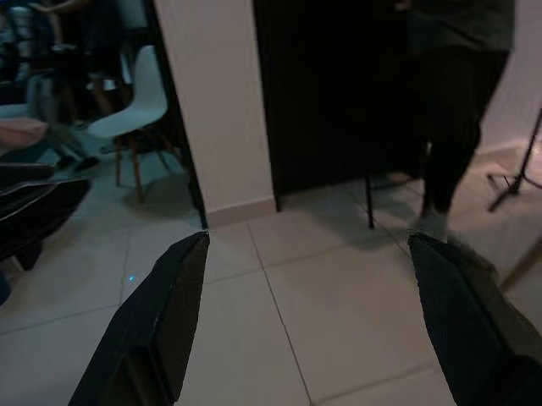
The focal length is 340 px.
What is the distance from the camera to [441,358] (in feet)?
0.293

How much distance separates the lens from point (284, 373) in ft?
2.931

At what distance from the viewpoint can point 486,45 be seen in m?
0.927

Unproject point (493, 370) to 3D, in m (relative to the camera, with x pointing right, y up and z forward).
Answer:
(0.046, -0.036, 0.071)

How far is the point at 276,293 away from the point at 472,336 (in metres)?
1.059

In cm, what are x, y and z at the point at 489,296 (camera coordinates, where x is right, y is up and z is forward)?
(4.8, -2.1, 7.5)

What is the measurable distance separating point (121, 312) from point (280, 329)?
0.984 m

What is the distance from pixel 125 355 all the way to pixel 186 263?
2.5 cm

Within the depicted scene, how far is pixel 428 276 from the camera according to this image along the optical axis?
0.296 ft

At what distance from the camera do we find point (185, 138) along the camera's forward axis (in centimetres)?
122.6

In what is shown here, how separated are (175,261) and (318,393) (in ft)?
2.971

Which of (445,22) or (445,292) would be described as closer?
(445,292)

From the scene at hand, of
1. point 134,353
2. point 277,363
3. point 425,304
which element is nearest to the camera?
point 134,353

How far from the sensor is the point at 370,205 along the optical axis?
4.248ft

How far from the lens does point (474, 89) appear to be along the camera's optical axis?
94.9 centimetres

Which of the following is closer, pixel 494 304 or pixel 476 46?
pixel 494 304

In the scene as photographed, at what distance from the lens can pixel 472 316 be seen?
3.06 inches

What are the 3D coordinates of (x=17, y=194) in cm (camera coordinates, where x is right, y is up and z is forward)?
(-11.2, 0.2, 15.2)

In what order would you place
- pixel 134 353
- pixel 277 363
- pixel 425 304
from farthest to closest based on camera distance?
pixel 277 363, pixel 425 304, pixel 134 353

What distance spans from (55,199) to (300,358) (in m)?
0.889

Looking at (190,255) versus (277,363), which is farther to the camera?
(277,363)

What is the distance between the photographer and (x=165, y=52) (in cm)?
107.6

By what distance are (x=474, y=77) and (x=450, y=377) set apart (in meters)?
1.081
